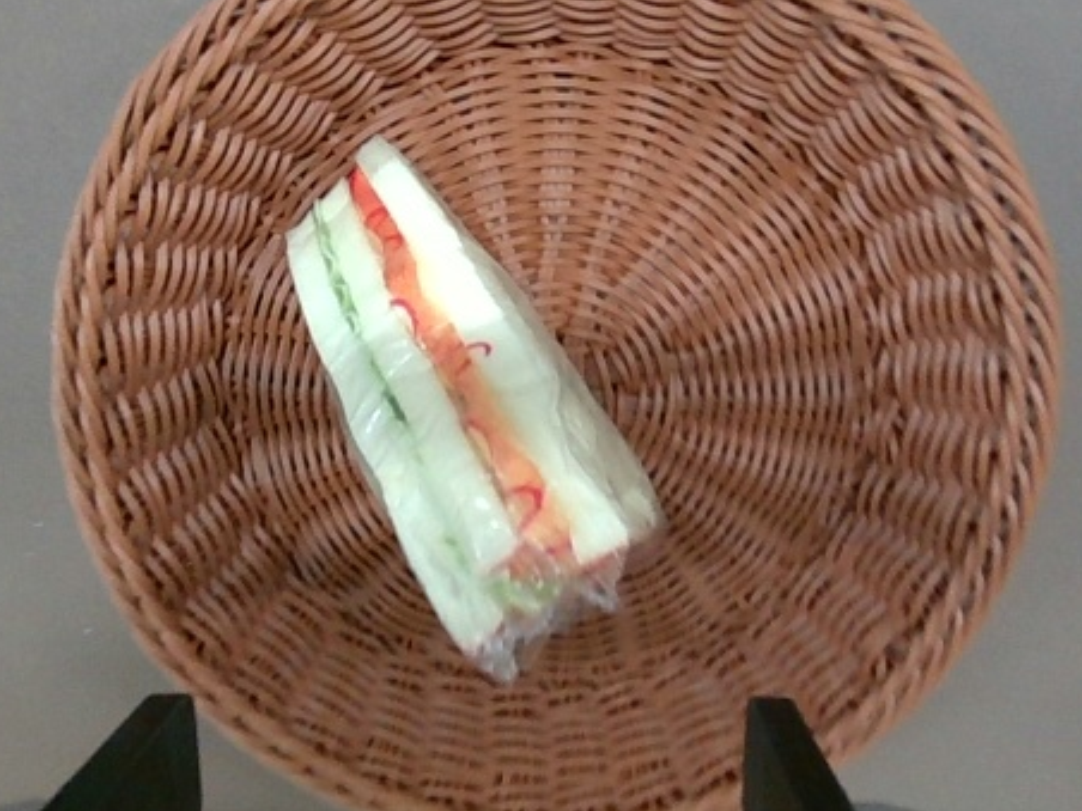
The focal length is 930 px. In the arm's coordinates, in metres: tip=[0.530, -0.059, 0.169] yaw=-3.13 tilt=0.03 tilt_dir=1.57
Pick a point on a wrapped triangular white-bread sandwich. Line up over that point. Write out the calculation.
Wrapped triangular white-bread sandwich: pixel (465, 419)
Going straight down, the gripper lands at: (490, 620)
Gap right in the picture ≈ -0.007 m
Gap up in the picture ≈ 0.039 m
Picture right, in the arm's axes = (cos(yaw), sin(yaw)) = (cos(-3.13), sin(-3.13)) = (-1.000, -0.012)
Picture up, in the arm's axes = (-sin(yaw), cos(yaw)) = (0.012, -1.000)
Move = gap right × picture right + gap up × picture up = -0.007 × (-1.000, -0.012) + 0.039 × (0.012, -1.000) = (0.007, -0.039) m
Target = tip + move = (0.530, -0.059) + (0.007, -0.039) = (0.537, -0.098) m
Length of the move = √(0.007² + (-0.039)²) = 0.040 m
Lined up to begin with (within 0.02 m)? 0.040 ≥ 0.02, so no
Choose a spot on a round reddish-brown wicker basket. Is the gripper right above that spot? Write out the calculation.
Round reddish-brown wicker basket: pixel (865, 285)
Going straight down, the gripper lands at: (490, 620)
Gap right in the picture ≈ 0.118 m
Gap up in the picture ≈ 0.065 m
Picture right, in the arm's axes = (cos(yaw), sin(yaw)) = (cos(-3.13), sin(-3.13)) = (-1.000, -0.012)
Picture up, in the arm's axes = (-sin(yaw), cos(yaw)) = (0.012, -1.000)
Move = gap right × picture right + gap up × picture up = 0.118 × (-1.000, -0.012) + 0.065 × (0.012, -1.000) = (-0.117, -0.066) m
Target = tip + move = (0.530, -0.059) + (-0.117, -0.066) = (0.413, -0.125) m
Length of the move = √((-0.117)² + (-0.066)²) = 0.134 m
Lined up (within 0.02 m)? 0.134 ≥ 0.02, so no
